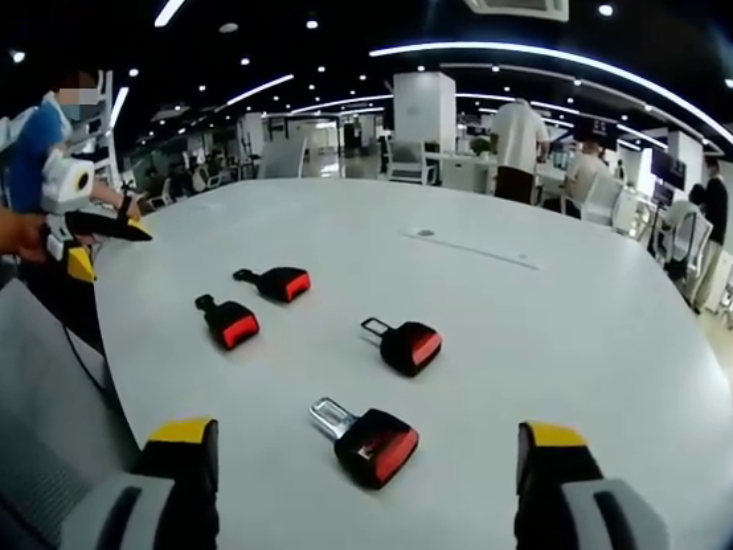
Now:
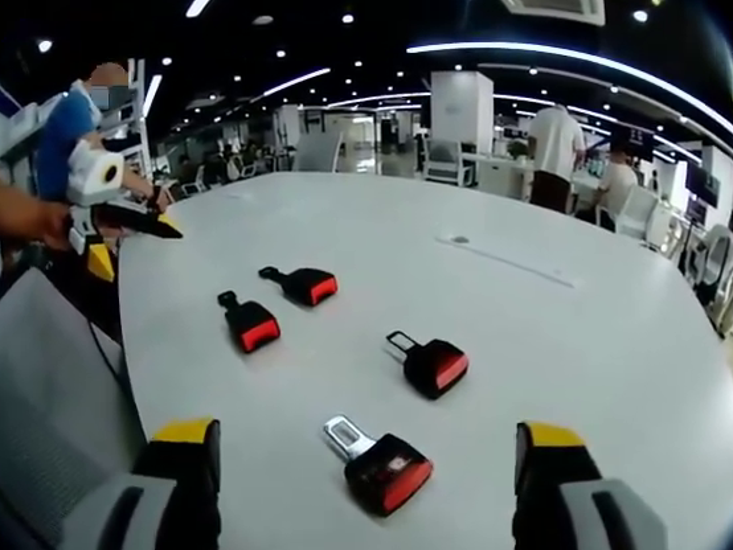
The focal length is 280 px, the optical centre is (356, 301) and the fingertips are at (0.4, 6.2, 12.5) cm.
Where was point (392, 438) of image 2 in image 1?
[376, 412]
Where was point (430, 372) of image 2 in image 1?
[406, 350]
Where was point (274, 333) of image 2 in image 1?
[253, 329]
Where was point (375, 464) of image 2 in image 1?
[362, 439]
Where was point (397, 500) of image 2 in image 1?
[389, 470]
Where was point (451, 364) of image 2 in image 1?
[425, 342]
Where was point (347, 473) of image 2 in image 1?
[336, 451]
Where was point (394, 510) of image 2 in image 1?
[387, 481]
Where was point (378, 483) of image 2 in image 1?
[368, 456]
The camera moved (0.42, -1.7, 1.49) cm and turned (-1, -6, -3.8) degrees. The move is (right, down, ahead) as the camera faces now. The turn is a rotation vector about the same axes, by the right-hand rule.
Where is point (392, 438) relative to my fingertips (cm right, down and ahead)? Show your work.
Match in image 1: (376, 412)
Lens distortion: too large to triangulate
Depth by eye ≈ 18.2 cm
Right of the camera ≈ 2.6 cm
Down from the camera ≈ 9.8 cm
Offset = (right, down, depth) - fingertips = (2.6, 9.8, 18.2) - (0.4, 6.2, 12.5) = (2.2, 3.6, 5.7) cm
Is that point where the fingertips would close? no
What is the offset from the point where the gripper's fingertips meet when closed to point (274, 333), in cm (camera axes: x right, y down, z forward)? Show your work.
Match in image 1: (253, 329)
Lens distortion: too large to triangulate
Depth by eye ≈ 30.6 cm
Right of the camera ≈ -9.3 cm
Down from the camera ≈ 3.7 cm
Offset = (right, down, depth) - fingertips = (-9.3, 3.7, 30.6) - (0.4, 6.2, 12.5) = (-9.7, -2.5, 18.1) cm
Is that point where the fingertips would close? no
